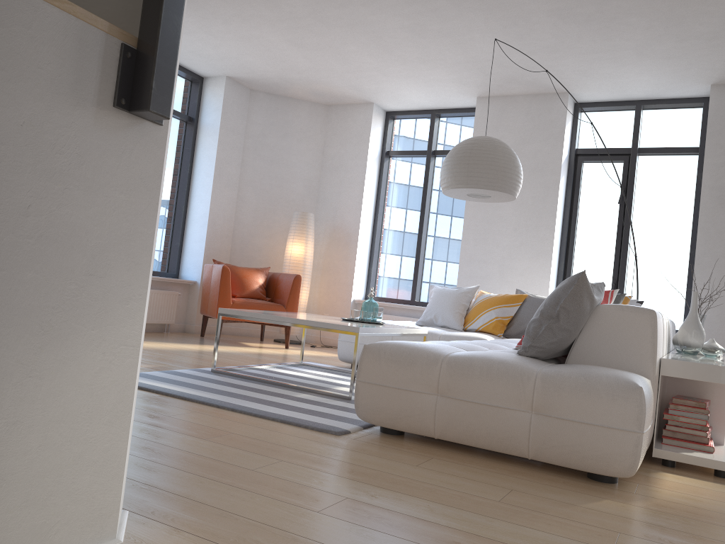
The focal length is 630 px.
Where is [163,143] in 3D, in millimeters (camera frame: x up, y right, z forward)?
(256, -396, 1251)

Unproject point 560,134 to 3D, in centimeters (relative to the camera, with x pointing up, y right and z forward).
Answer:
(143, 207, 657)

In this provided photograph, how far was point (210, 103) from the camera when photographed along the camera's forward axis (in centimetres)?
735

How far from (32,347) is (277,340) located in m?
6.34

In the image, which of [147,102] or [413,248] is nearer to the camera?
[147,102]

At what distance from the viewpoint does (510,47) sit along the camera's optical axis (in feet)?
18.5

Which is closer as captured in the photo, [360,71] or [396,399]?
[396,399]

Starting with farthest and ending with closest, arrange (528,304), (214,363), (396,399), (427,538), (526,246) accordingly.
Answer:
(526,246) > (528,304) > (214,363) > (396,399) > (427,538)

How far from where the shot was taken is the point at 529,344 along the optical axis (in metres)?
2.88

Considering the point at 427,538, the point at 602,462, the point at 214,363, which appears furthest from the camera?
the point at 214,363

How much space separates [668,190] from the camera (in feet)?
21.2

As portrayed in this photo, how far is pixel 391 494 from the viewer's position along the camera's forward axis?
202 cm

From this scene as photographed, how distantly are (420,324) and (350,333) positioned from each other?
2.17 m

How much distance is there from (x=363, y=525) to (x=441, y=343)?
172 cm

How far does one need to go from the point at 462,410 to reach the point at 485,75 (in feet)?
15.0

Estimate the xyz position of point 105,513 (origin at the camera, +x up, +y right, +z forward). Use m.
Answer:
(-0.46, -0.49, 1.20)

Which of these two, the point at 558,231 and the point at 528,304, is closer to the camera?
the point at 528,304

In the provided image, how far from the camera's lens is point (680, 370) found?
2898 millimetres

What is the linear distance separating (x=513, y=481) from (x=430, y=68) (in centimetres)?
489

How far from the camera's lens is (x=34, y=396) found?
105 cm

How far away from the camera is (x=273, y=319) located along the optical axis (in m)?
4.03

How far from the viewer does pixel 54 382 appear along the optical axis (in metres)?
1.08

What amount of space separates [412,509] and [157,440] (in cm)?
103
